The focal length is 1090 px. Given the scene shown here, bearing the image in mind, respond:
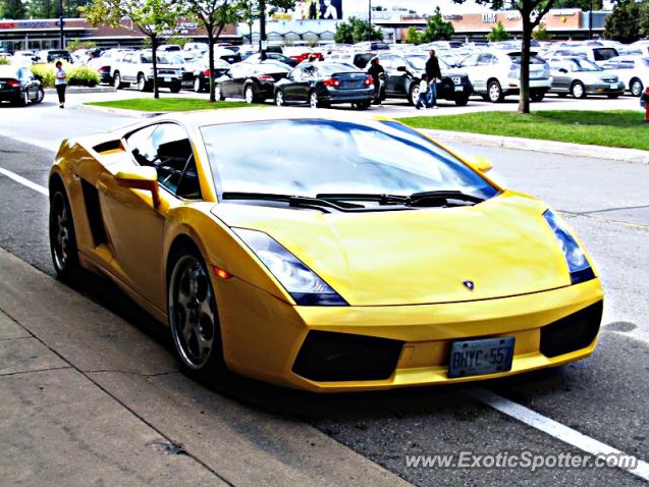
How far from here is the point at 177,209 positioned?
5394 millimetres

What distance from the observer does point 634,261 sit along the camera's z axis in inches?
330

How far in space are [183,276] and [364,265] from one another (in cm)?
105

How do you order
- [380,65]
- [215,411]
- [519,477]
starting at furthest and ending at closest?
1. [380,65]
2. [215,411]
3. [519,477]

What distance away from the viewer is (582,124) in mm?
22878

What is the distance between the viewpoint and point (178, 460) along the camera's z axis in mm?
4203

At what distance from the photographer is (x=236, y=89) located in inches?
1437

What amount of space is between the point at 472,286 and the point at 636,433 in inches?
35.6

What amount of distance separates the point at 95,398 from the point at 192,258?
79 cm

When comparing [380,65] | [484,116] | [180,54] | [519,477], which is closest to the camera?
[519,477]

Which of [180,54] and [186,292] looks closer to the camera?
[186,292]

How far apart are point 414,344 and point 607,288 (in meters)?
3.25

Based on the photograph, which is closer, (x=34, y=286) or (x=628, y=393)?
(x=628, y=393)

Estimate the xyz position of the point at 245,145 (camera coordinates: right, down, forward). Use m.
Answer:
(-0.42, -0.52, 5.75)

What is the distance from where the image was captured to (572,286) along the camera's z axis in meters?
4.87

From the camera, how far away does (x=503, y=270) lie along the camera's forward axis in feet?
15.8

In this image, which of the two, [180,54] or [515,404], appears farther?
[180,54]

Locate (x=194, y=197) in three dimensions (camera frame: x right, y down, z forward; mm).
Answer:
(-656, -233, 5468)

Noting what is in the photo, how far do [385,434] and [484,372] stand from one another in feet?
1.64

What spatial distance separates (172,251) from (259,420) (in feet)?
3.64

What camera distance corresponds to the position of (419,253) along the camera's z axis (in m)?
4.82

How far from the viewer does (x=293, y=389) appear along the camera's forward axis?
16.1 feet

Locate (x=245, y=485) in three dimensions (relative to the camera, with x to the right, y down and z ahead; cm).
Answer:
(-29, 88, 397)
